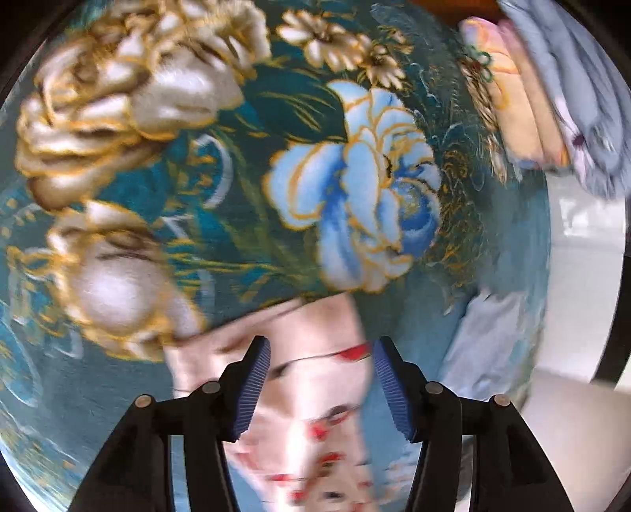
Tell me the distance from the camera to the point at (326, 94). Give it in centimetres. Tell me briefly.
The depth is 15.4 centimetres.
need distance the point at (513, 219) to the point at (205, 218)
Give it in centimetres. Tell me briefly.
About 55.2 centimetres apart.
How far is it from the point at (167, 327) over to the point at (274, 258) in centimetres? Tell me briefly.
Just about 8.3 centimetres.
